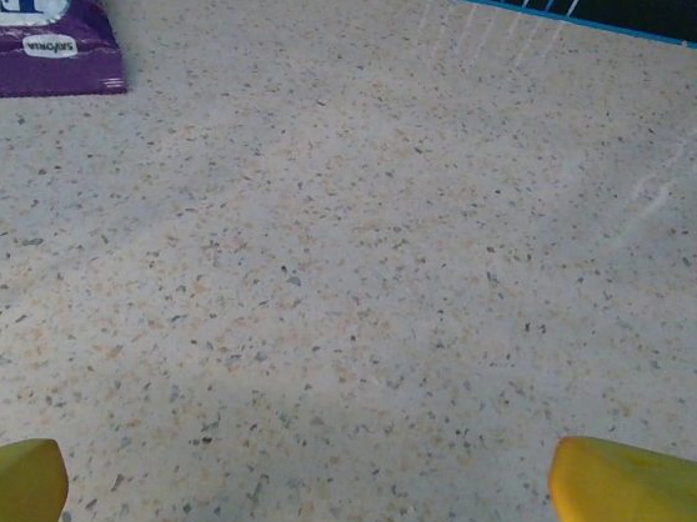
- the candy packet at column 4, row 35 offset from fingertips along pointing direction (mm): 184
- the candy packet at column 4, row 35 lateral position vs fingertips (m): left: 0.139
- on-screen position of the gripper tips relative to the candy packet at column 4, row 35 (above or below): below
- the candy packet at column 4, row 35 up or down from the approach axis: up
